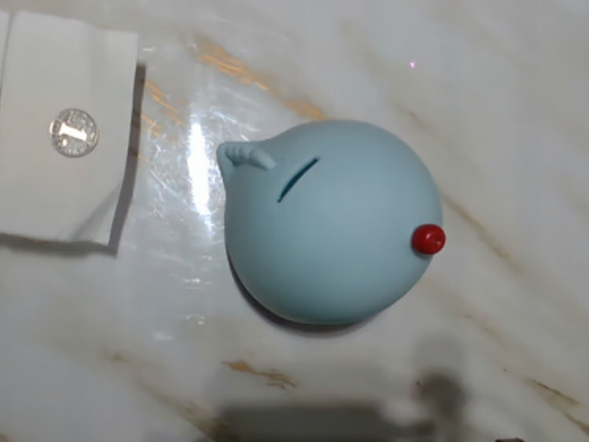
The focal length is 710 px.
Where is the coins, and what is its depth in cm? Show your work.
Pixel: (75, 133)
Endpoints: (49, 133), (98, 133)
Apparent span = 98 − 49 = 49 px
Physical span ≈ 2.5 cm
Depth = focal length × physical span / apparent span = 710 × 2.5 / 49 = 36.2 cm
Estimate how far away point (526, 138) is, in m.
0.423
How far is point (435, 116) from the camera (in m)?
0.423
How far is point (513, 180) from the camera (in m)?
0.424
